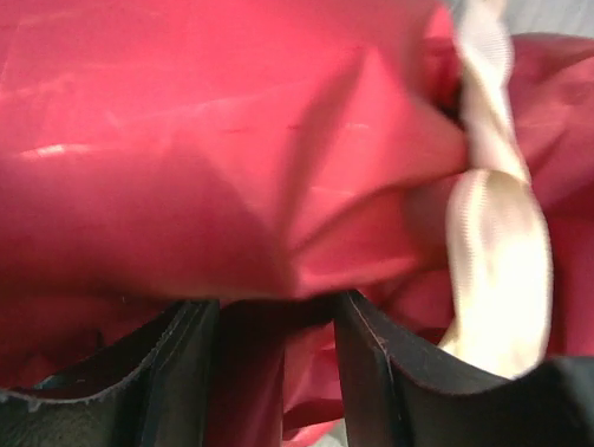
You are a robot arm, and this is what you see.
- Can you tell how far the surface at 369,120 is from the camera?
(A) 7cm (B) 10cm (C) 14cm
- B
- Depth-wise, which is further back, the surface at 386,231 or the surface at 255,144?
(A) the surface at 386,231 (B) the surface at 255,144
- A
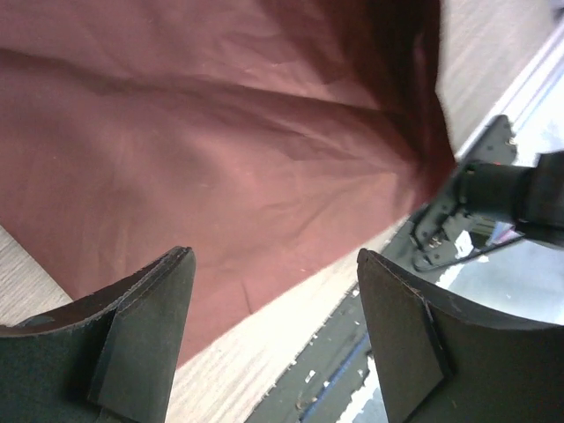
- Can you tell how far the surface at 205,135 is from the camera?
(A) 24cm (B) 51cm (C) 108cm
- A
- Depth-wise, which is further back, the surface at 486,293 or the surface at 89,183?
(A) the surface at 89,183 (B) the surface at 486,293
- B
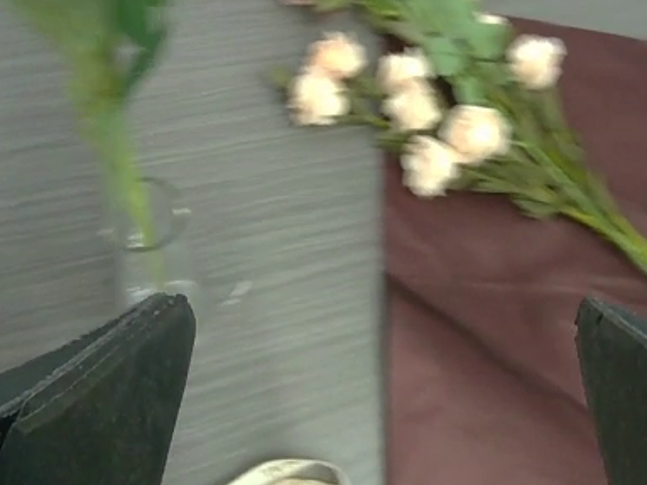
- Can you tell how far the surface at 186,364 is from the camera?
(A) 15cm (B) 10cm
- A
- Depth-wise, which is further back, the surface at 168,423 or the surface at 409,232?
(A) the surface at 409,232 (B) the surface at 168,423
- A
